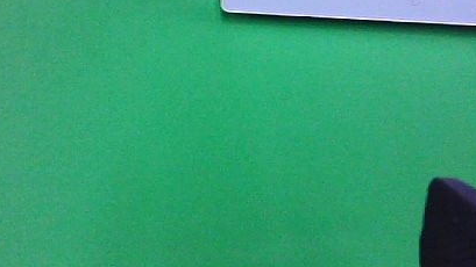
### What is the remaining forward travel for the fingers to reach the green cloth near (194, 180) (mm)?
The remaining forward travel before the fingers are even with the green cloth near (194, 180) is 261mm.

